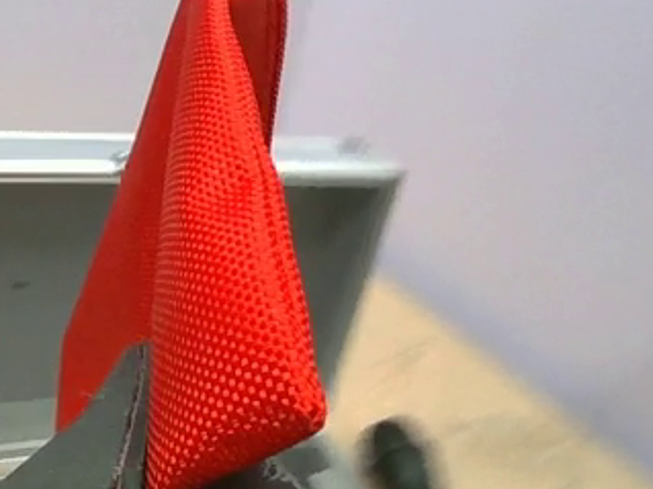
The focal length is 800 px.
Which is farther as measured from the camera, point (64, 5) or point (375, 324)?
point (375, 324)

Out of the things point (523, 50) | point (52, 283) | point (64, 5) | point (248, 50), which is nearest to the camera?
point (248, 50)

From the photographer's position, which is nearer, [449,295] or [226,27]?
[226,27]

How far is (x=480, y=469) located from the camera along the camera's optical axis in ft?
2.11

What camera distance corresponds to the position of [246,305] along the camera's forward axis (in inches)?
3.50

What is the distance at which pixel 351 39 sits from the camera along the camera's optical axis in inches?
33.64

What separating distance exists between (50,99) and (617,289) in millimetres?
525

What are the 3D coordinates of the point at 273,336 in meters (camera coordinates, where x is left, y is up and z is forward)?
(0.006, -0.010, 0.086)

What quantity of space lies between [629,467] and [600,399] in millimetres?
60

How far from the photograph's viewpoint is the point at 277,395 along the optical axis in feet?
0.27

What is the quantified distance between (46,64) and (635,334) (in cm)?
55.9

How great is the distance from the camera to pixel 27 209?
0.34 m

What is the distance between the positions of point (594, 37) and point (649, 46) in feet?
0.15

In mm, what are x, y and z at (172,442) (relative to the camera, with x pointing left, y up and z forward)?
(17, -22, 87)

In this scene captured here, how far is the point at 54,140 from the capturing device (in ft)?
1.05

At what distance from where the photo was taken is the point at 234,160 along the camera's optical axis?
0.10 meters

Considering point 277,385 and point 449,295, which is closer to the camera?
point 277,385

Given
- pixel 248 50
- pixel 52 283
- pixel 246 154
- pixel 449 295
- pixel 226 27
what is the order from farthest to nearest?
pixel 449 295 > pixel 52 283 > pixel 248 50 > pixel 226 27 > pixel 246 154

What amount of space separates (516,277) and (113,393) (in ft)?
2.26

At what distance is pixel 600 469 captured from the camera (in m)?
0.69

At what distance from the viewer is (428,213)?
824 mm

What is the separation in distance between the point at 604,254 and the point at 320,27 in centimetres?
38.5

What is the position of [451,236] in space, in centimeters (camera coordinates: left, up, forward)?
(-12.0, 0.8, 81.1)
